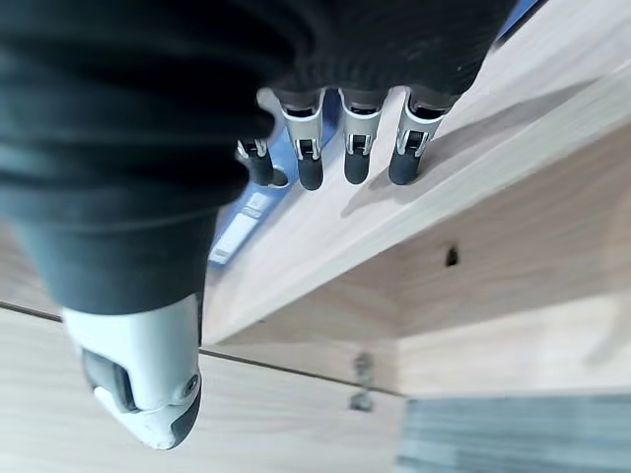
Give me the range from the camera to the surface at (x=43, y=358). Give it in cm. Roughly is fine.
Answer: Its depth is about 36 centimetres.
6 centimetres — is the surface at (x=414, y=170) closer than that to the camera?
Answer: no
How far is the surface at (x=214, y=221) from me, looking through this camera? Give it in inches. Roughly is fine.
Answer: It's 3 inches away.
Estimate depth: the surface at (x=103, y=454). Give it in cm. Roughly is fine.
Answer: I'd say 37 centimetres.
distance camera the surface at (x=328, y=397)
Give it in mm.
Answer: 527 millimetres, roughly.
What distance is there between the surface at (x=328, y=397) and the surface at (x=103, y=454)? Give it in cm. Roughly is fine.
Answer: I'd say 32 centimetres.
